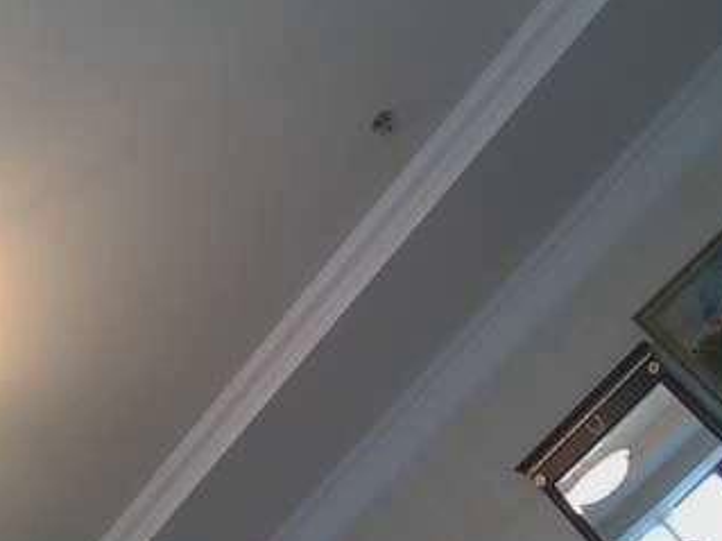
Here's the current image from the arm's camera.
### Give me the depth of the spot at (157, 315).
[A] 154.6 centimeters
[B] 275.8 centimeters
B

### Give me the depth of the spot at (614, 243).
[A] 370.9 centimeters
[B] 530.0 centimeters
A

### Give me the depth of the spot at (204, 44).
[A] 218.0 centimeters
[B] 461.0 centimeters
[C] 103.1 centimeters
A

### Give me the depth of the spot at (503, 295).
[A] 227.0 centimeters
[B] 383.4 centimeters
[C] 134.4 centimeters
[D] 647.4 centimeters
B

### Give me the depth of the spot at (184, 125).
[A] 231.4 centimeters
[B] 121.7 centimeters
A

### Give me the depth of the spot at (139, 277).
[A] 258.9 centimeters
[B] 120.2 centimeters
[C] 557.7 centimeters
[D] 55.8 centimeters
A

